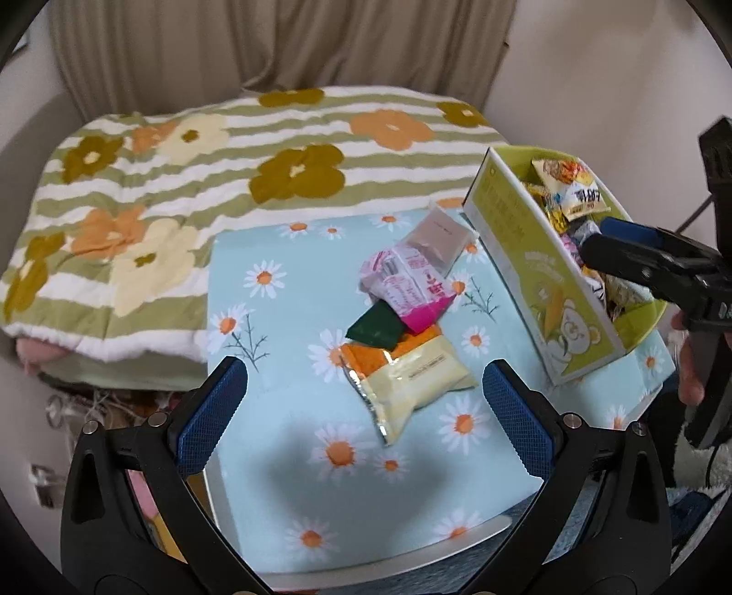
[request] Sliding the lime-green cardboard box at pixel (x=570, y=327) straight sideways out of the frame, which way is the shorter trip, left or right?
[reply] right
[request] With scissors working up from the picture's bottom, which of the orange-and-cream packet at pixel (x=395, y=383) or the pink-and-white packet at pixel (x=397, y=273) do they reach first?
[reply] the orange-and-cream packet
